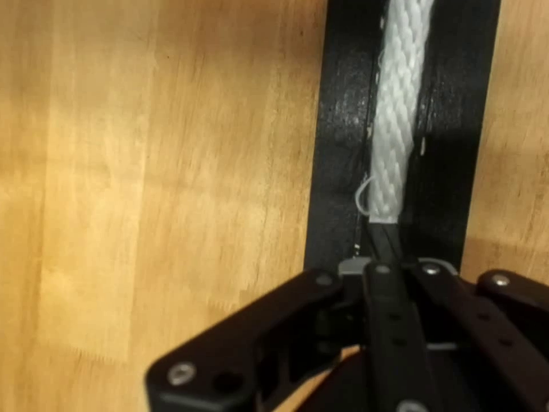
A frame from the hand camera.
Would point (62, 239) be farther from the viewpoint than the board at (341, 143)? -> Yes.
